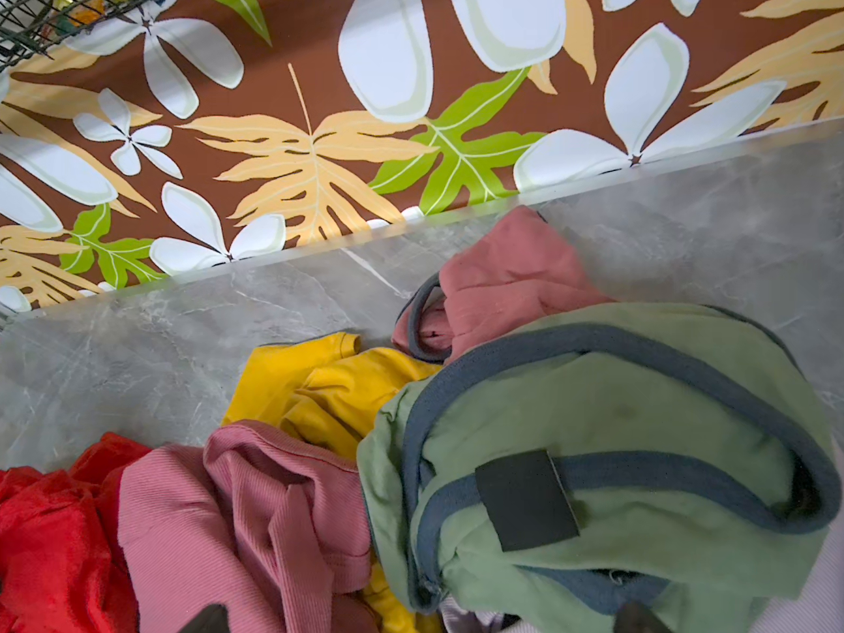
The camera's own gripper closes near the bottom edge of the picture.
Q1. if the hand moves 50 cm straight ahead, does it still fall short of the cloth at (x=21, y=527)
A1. No

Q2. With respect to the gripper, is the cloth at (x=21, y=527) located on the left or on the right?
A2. Left

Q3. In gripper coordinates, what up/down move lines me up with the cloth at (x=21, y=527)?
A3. 16.2 cm down

